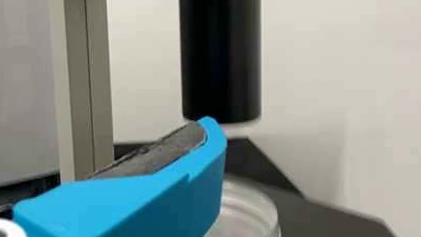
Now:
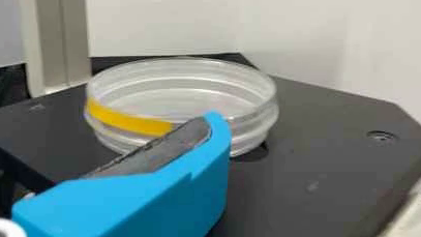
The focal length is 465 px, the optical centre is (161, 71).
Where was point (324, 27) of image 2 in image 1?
[323, 122]
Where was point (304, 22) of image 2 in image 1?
[304, 115]
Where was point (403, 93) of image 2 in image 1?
[400, 190]
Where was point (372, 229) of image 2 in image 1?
out of view
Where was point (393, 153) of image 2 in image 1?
out of view
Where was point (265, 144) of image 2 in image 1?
out of view
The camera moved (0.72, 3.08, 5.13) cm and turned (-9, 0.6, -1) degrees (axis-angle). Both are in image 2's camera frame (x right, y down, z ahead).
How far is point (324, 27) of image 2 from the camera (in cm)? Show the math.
Match in image 1: (323, 122)
Lens distortion: small
Corrected for the turn = (323, 122) rotated by (9, -0.6, 1) degrees = (316, 51)
Parallax in y = 51 − 27 = 24 px
Pixels from centre = 51 − 71 = -20 px
Depth = (focal length × move down − pixels from centre × move ahead) / parallax = (465 × 3.08 − (-20) × 5.13) / 24 = (1432.2 − (-102.6)) / 24 = 1534.8 / 24 = 63.9 cm
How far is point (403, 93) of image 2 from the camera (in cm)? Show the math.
Match in image 1: (400, 190)
Lens distortion: small
Corrected for the turn = (400, 190) rotated by (9, -0.6, 1) degrees = (386, 118)
Parallax in y = 118 − 93 = 25 px
Pixels from centre = 118 − 71 = 47 px
Depth = (focal length × move down − pixels from centre × move ahead) / parallax = (465 × 3.08 − 47 × 5.13) / 25 = (1432.2 − 241.11) / 25 = 1191.09 / 25 = 47.6 cm
